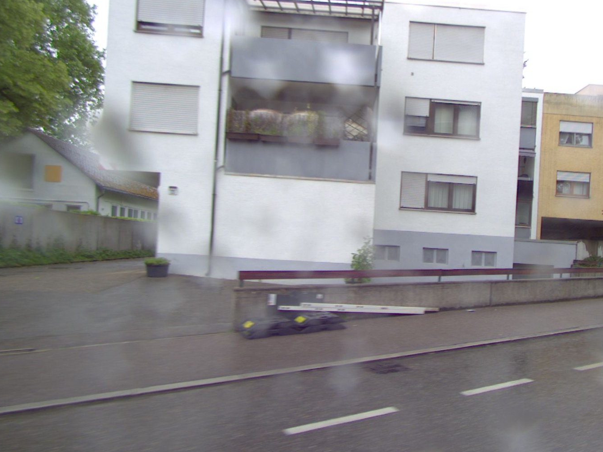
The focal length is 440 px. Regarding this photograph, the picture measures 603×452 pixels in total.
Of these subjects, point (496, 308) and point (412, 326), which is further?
point (496, 308)

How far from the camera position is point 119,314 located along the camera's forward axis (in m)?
7.95

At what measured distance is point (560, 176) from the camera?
77.9ft

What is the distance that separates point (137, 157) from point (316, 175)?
5.17 metres

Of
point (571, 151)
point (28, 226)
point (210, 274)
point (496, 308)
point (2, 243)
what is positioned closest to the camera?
point (496, 308)

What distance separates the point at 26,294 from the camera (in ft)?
30.7

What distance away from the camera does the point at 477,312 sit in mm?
8471

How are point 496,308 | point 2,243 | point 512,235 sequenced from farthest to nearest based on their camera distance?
point 512,235 → point 2,243 → point 496,308

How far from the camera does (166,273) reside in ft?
41.9

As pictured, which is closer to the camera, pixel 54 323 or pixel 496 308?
pixel 54 323

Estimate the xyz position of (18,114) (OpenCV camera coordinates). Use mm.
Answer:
(-12952, -4902, 22222)

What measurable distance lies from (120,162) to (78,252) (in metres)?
9.32

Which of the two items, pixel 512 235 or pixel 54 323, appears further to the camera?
pixel 512 235

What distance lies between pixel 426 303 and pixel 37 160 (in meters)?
26.6

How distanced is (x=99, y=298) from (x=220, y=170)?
519 centimetres

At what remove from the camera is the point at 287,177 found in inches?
517

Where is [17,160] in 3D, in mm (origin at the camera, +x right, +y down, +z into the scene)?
(-17667, -3925, 30106)

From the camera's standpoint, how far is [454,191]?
16.8 meters

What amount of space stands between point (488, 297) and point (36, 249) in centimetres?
1690

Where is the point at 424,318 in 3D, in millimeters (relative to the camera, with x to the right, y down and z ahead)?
(2371, 1712, 8203)

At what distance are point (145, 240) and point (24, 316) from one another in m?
20.4

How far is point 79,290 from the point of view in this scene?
9.91 meters

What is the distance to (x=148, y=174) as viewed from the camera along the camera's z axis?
14.8 metres
